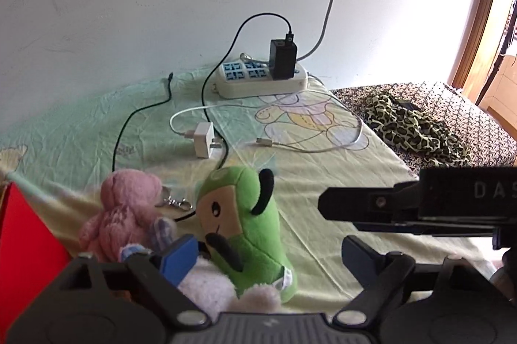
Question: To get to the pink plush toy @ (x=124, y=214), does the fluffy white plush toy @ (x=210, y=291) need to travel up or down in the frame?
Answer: up

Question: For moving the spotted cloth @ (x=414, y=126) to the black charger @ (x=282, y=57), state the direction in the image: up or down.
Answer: up

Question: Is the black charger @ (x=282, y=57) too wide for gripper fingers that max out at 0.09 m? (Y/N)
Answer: N

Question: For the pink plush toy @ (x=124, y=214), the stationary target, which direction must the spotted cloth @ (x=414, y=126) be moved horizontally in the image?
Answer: left

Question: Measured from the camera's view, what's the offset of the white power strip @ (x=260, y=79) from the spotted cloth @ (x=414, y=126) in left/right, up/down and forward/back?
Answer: left 0.367 m / up 0.049 m / back 0.143 m

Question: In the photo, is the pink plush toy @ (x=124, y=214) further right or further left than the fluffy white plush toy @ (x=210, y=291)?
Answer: left

